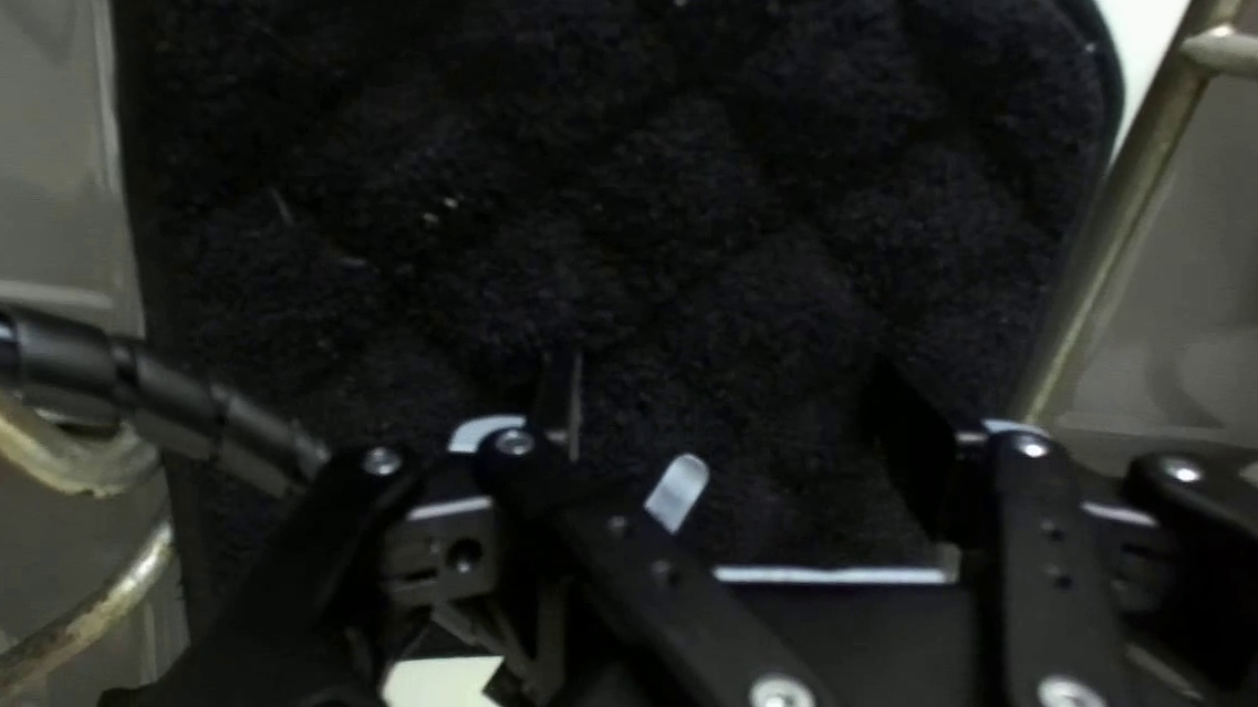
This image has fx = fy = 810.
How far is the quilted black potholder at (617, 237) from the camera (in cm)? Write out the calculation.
Real size ≈ 17.2 cm
Endpoints: (134, 237), (1074, 237)
Apparent size = 1074 - 134 = 940 px
Depth = focal length × real size / apparent size = 810 × 17.2 / 940 = 14.8 cm
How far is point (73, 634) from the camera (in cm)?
16.0
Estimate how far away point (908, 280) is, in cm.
15.3
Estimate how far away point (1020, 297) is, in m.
0.157
